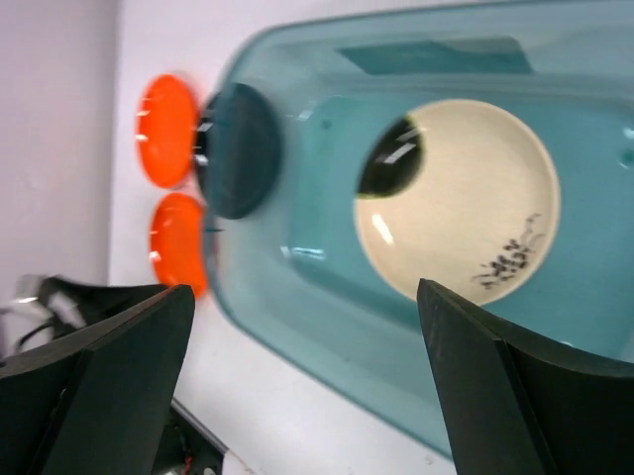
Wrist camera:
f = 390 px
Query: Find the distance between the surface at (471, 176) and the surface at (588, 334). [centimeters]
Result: I'd say 12.8 cm.
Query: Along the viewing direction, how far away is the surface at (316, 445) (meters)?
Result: Maybe 0.412 m.
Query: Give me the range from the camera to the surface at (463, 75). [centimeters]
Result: Roughly 26.4 cm from the viewpoint.
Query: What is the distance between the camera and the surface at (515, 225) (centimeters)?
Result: Roughly 26.5 cm.
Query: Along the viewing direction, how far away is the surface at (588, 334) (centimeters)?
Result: That's 24.9 cm.
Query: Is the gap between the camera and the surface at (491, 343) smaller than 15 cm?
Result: yep
